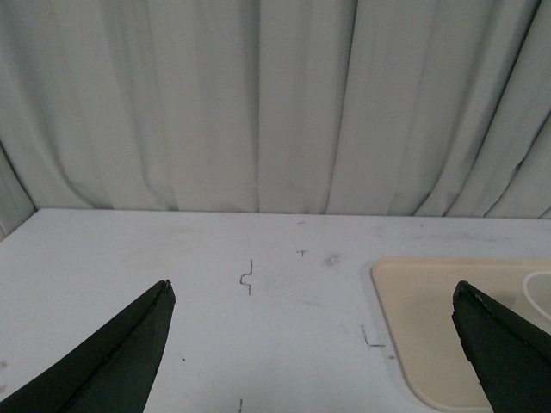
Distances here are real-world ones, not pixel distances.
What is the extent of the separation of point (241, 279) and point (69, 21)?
39.3 cm

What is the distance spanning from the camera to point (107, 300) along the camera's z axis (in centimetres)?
43.6

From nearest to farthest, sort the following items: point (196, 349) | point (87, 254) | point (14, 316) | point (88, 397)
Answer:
point (88, 397), point (196, 349), point (14, 316), point (87, 254)

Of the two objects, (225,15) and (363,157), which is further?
(363,157)

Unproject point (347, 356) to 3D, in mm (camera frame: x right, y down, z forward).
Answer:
(78, 157, 371)

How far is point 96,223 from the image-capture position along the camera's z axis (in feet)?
1.938

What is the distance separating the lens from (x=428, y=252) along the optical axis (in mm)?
536

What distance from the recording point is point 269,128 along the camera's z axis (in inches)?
19.82

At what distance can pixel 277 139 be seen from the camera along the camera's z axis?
1.689ft

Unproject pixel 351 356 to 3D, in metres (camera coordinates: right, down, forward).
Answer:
(0.083, 0.158, 0.371)

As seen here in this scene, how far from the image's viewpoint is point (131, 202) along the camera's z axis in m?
0.606

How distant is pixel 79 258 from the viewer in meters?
0.508

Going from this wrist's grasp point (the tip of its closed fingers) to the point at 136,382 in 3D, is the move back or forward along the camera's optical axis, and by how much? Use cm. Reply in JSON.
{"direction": "back", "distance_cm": 2.1}

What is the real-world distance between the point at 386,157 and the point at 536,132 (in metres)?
0.225

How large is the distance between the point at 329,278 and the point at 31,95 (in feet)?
1.631

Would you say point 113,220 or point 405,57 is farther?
point 113,220

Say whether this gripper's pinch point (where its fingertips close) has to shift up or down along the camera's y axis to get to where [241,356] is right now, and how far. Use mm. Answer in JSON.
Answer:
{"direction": "down", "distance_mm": 134}

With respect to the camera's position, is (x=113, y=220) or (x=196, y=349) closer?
(x=196, y=349)

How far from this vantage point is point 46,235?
556 millimetres

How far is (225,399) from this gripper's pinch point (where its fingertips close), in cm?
28.0

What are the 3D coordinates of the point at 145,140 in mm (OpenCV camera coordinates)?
(-201, -109, 529)

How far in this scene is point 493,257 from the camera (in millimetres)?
530

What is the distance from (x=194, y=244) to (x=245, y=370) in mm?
238

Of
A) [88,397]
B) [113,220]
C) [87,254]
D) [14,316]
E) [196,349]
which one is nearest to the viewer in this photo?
[88,397]

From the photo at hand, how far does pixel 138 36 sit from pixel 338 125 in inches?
11.65

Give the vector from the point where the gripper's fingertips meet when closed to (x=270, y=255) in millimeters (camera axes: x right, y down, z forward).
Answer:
(-16, 45, 420)

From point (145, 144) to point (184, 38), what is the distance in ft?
0.579
